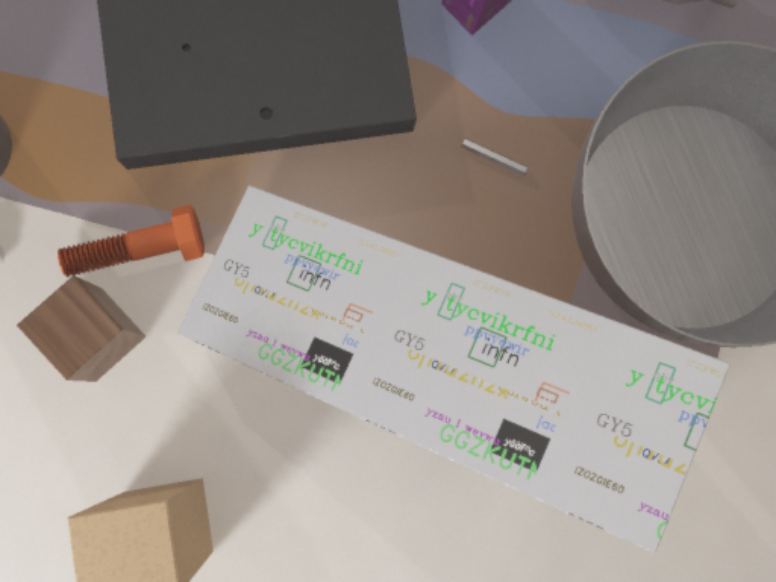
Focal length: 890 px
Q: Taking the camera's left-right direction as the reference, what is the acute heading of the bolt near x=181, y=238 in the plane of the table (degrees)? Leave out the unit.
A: 14
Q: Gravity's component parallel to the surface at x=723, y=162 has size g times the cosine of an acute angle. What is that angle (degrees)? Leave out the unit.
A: 90
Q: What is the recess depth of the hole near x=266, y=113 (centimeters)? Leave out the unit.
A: 0.5
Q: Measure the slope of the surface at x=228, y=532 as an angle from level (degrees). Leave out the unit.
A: 0
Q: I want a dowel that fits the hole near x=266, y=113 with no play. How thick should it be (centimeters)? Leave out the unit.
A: 0.7
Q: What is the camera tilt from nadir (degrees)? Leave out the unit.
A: 7
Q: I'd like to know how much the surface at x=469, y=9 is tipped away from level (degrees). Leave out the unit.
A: 90
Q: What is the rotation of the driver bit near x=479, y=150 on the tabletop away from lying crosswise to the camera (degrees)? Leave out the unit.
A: 24
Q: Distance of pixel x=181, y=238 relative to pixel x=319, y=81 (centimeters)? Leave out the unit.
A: 10.9
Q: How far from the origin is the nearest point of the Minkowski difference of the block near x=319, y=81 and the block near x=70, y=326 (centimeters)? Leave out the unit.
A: 6.5
